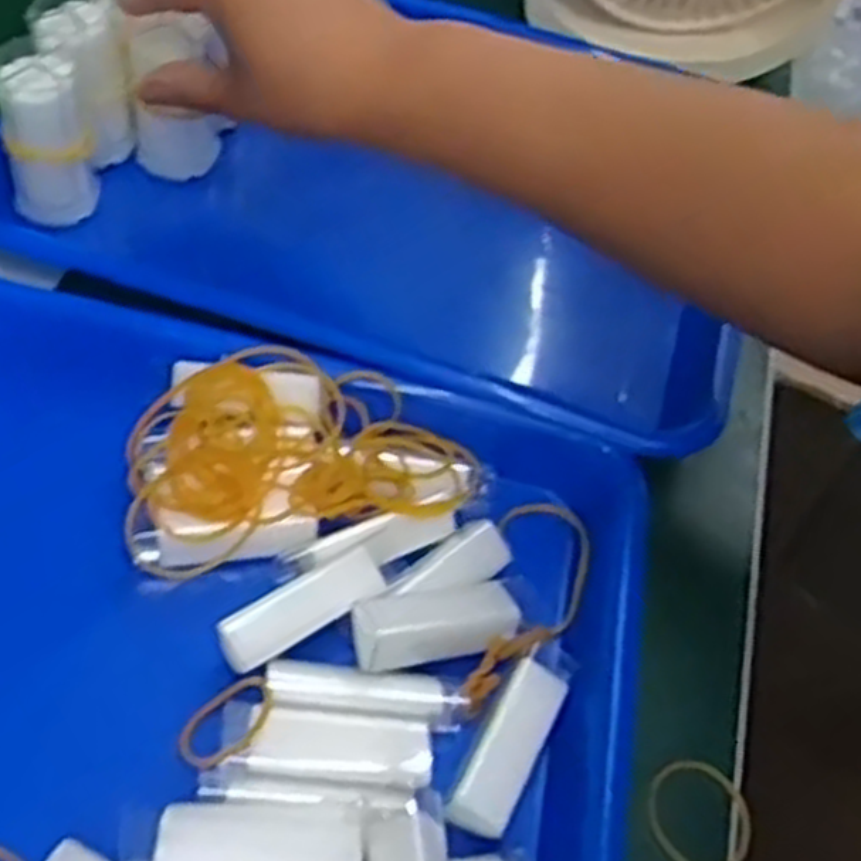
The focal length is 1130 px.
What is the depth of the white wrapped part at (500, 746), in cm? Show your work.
Edge pixels: (545, 664), (467, 833)
Physical size ≈ 5.8 cm
Size in the image = sqrt((545 - 467)^2 + (833 - 664)^2) = 186 px
Depth = focal length * physical size / size in the image = 1130 * 5.8 / 186 = 35.2 cm
